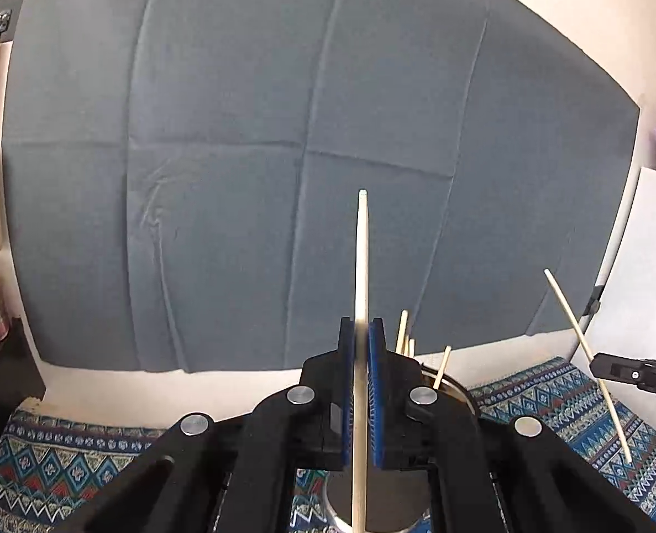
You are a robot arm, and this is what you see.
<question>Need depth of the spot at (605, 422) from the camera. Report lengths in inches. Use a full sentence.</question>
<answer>In camera coordinates, the spot at (605, 422) has a depth of 16.3 in.</answer>
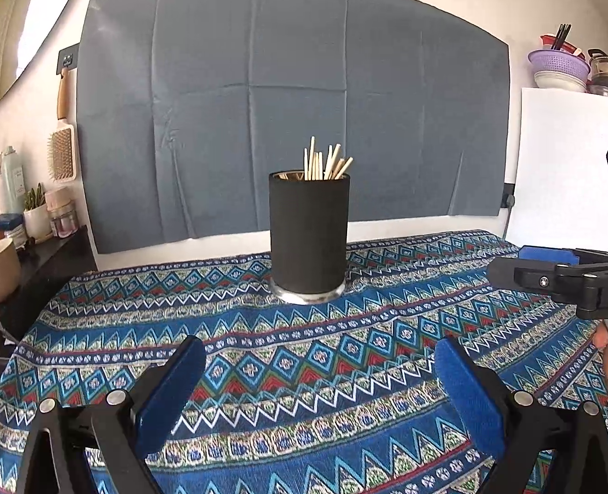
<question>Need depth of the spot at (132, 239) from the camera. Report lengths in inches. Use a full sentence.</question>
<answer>In camera coordinates, the spot at (132, 239) has a depth of 21.6 in.</answer>
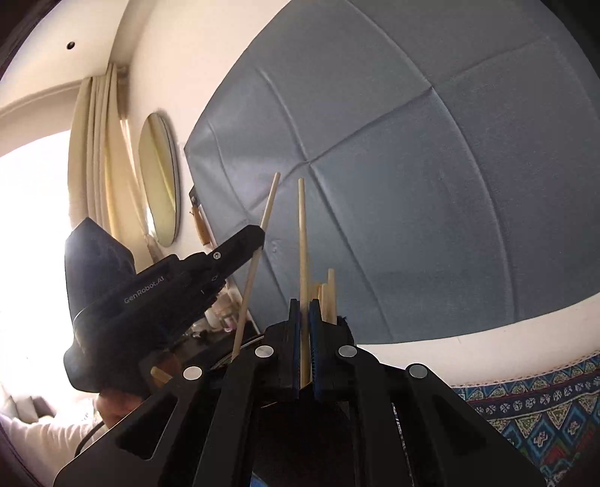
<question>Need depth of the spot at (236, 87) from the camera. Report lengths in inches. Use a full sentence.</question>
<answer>In camera coordinates, the spot at (236, 87) has a depth of 14.8 in.</answer>
